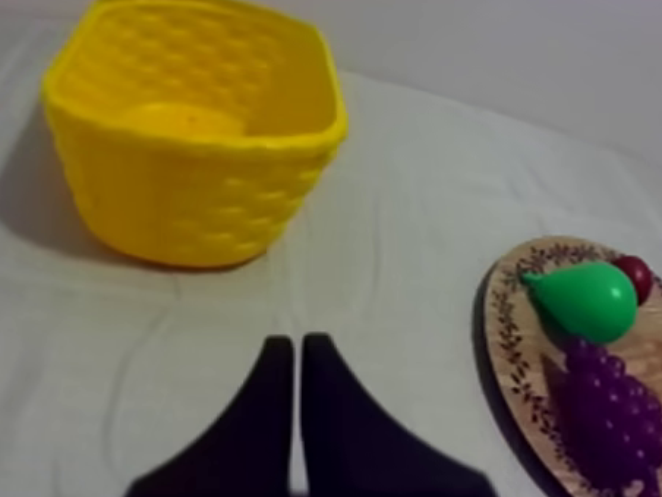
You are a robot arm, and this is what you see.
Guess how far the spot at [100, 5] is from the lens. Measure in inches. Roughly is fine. Around 16 in.
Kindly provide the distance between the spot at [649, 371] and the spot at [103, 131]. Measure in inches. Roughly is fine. My estimate is 18 in.
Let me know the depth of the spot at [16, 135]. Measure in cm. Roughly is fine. 45 cm from the camera.
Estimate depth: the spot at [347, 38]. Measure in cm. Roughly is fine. 69 cm.
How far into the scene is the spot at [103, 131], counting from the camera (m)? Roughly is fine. The camera is 0.29 m from the spot at [103, 131].
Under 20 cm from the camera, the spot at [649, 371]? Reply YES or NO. NO
